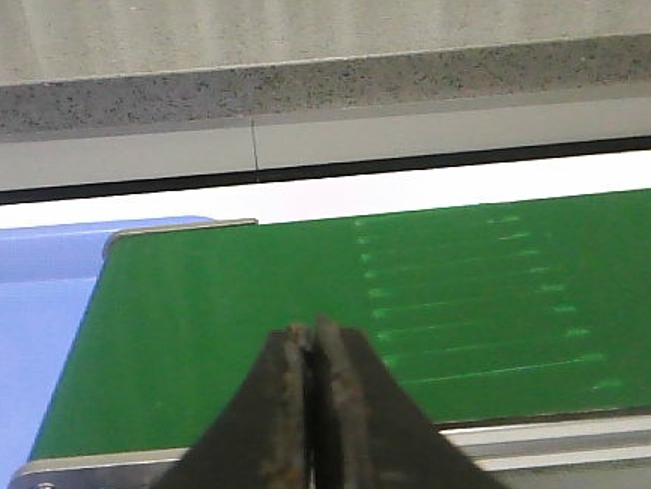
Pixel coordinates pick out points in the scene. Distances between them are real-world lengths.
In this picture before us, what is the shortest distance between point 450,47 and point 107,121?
255mm

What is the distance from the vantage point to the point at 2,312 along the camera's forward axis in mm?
435

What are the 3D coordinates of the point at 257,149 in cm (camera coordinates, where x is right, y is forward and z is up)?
(-5.2, 55.9, 7.2)

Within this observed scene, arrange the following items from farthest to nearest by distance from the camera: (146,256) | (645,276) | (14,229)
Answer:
(14,229)
(146,256)
(645,276)

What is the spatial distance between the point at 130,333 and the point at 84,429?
2.13 inches

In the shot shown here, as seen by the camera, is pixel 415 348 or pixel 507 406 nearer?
pixel 507 406

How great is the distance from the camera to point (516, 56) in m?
0.530

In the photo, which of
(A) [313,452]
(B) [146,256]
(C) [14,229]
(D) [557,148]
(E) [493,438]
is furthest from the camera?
(D) [557,148]

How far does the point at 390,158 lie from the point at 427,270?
25.0 cm

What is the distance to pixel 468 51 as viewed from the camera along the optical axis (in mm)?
525

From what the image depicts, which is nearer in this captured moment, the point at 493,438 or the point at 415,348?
the point at 493,438

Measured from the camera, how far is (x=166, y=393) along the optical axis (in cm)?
27.5

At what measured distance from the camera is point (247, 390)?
9.9 centimetres

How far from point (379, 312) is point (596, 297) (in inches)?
3.49

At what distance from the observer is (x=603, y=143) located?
1.889 feet

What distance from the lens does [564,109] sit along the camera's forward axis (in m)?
0.557

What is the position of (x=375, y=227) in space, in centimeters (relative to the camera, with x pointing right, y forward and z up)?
(2.5, 36.8, 0.8)

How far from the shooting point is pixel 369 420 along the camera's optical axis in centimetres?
8.7

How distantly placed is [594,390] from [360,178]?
1.037ft

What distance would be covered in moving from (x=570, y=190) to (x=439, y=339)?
0.886ft

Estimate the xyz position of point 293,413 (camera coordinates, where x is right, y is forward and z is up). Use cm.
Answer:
(-0.4, 9.1, -2.1)

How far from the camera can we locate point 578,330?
0.291 meters

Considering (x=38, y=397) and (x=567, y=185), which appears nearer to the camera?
(x=38, y=397)
